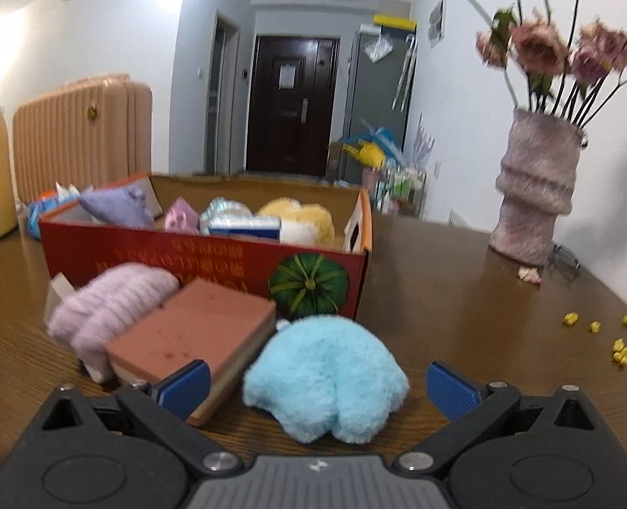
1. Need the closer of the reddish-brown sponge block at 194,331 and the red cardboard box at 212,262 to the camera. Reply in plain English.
The reddish-brown sponge block.
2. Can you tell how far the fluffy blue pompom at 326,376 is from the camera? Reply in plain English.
Looks like 0.164 meters.
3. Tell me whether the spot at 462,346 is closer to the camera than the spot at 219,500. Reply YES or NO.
NO.
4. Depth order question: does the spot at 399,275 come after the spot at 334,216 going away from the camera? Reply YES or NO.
NO.
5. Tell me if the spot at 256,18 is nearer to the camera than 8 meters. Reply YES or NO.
YES.
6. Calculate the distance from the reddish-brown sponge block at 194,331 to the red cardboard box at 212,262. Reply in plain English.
Roughly 0.064 meters in a straight line.
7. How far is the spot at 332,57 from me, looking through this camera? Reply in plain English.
It's about 3.928 meters away.
